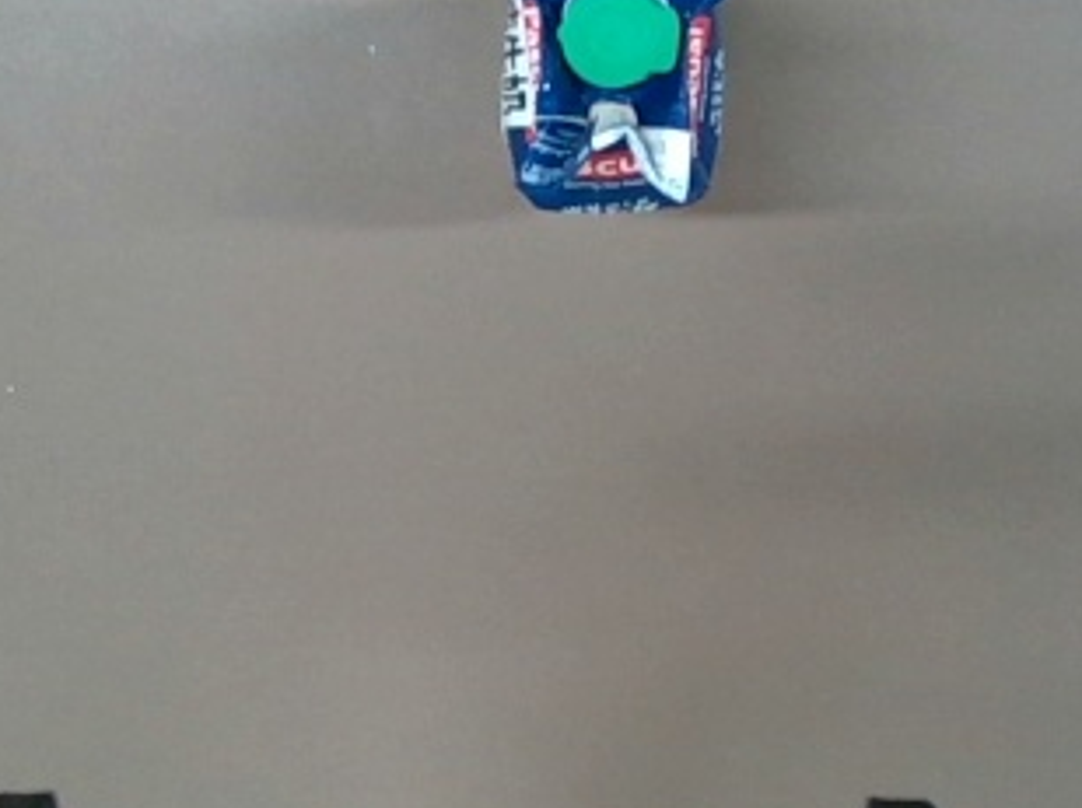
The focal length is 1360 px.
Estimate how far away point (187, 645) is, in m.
0.649
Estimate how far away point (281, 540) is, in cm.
63.7
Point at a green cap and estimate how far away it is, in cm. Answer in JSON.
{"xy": [618, 22], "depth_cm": 39.9}
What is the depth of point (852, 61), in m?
0.584
